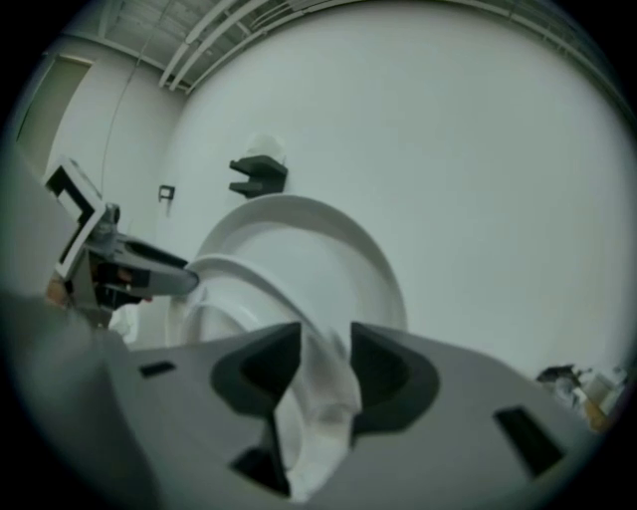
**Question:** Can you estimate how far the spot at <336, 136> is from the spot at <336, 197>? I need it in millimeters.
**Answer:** 176 mm

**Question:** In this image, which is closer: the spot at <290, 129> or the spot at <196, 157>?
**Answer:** the spot at <290, 129>

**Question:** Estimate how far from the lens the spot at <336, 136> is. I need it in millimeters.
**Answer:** 343 mm

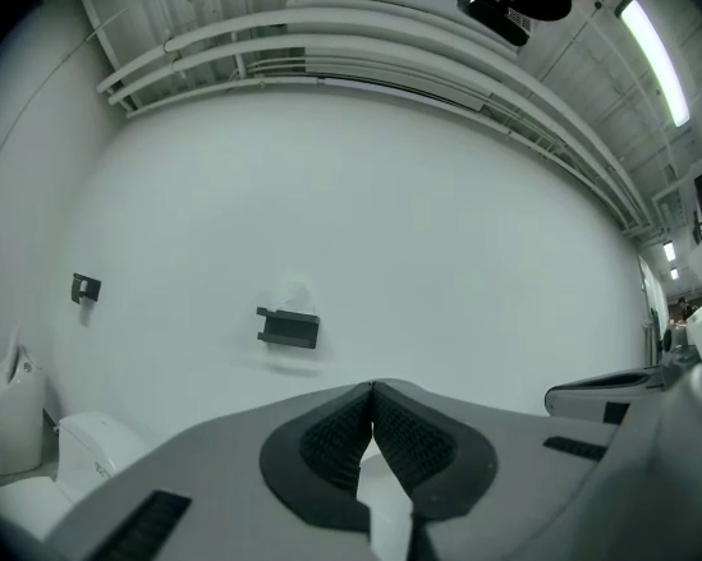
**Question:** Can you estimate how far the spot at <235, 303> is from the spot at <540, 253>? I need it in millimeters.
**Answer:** 1405 mm

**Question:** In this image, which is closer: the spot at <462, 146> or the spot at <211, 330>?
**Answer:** the spot at <211, 330>

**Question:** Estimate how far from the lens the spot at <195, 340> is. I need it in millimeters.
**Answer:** 543 mm

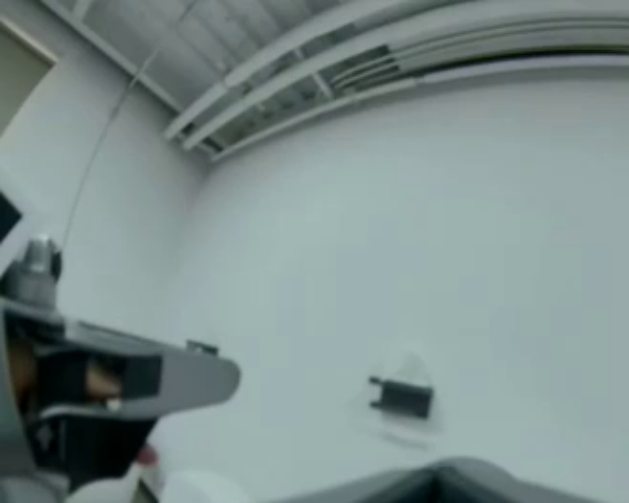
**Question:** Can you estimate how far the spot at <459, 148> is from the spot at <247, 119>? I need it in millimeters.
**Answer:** 2185 mm

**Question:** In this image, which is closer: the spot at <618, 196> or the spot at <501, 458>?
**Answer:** the spot at <501, 458>

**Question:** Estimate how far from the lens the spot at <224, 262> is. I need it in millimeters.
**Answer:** 1828 mm

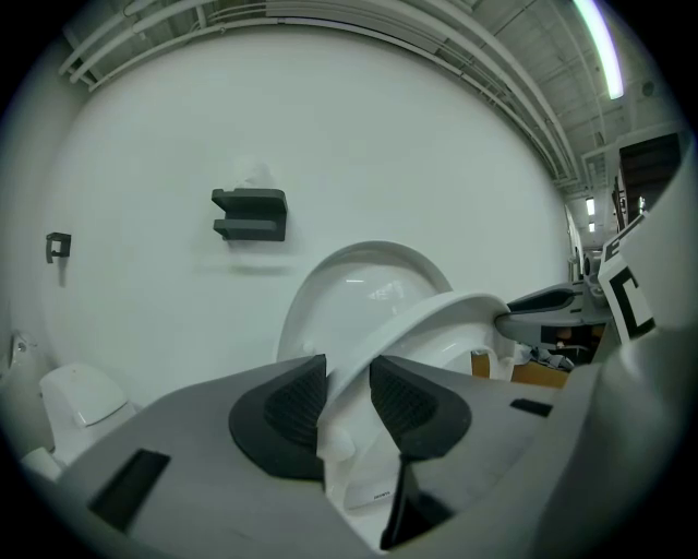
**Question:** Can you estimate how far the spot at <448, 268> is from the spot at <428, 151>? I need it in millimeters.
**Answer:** 477 mm

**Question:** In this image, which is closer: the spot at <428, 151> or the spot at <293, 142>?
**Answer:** the spot at <293, 142>

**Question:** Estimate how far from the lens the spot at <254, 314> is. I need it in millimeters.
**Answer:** 385 mm

